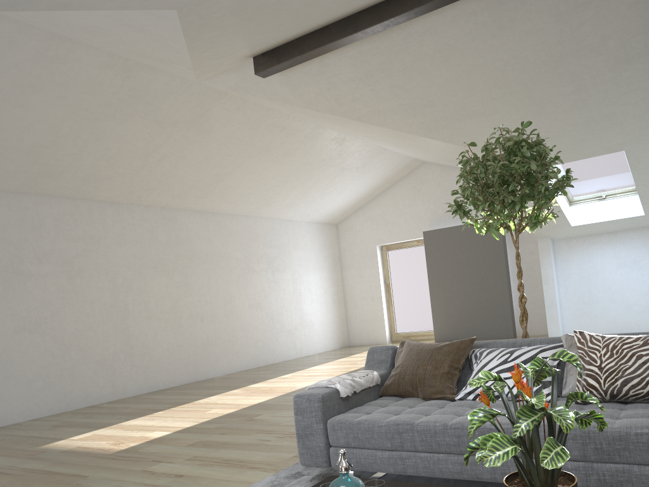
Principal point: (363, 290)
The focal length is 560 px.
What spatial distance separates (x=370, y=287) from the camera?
12.4m

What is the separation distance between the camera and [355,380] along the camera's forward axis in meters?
3.23

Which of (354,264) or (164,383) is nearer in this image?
(164,383)

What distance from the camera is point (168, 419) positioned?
19.0 ft

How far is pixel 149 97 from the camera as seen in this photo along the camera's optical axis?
6356mm

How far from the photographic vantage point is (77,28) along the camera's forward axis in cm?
454

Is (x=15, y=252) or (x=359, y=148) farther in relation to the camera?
(x=359, y=148)

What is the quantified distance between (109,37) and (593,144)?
5397 mm

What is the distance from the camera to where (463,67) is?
5.83 m

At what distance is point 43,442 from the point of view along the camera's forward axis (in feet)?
17.4

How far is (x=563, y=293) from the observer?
30.9 ft

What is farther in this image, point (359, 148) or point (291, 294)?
point (291, 294)

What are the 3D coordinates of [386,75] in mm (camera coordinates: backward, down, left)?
(-6042, -2309, -252)

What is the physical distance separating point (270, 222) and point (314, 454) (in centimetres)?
831

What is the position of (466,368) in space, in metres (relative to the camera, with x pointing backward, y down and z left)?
(-3.31, 0.46, -0.61)

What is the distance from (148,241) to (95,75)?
3.15 metres

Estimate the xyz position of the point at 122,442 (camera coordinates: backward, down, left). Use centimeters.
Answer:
(-488, 132, 209)

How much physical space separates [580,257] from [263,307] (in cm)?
563

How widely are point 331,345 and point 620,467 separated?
10107mm

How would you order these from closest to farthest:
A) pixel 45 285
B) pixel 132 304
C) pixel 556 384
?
pixel 556 384, pixel 45 285, pixel 132 304

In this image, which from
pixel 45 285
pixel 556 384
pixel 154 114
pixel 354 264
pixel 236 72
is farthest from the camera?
pixel 354 264

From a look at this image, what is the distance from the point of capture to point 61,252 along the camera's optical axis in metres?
7.31

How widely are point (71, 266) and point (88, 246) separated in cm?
38
